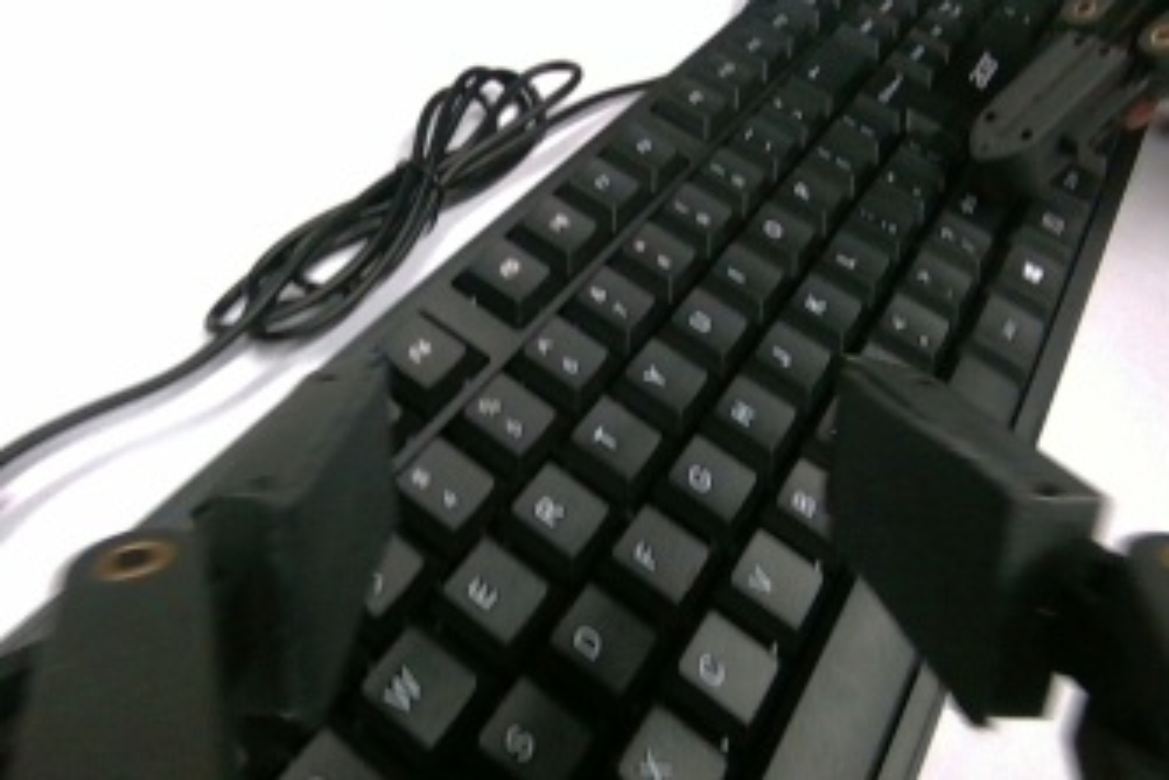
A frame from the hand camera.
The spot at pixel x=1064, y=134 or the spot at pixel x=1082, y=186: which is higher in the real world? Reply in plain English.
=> It's the spot at pixel x=1064, y=134.
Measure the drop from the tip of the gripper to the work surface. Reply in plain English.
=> I'd estimate 2.1 inches.
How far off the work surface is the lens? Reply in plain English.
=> The camera is at 5.8 inches.
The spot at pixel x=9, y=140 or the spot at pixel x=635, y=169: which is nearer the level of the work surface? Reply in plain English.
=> It's the spot at pixel x=9, y=140.
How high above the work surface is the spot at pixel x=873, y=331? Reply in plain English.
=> Its height is 0.7 inches.
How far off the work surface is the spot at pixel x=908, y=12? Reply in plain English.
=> It's 0.8 inches up.
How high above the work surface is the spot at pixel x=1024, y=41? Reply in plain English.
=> It's 0.7 inches up.
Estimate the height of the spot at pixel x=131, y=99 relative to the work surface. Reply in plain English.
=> Its height is 0.0 inches.
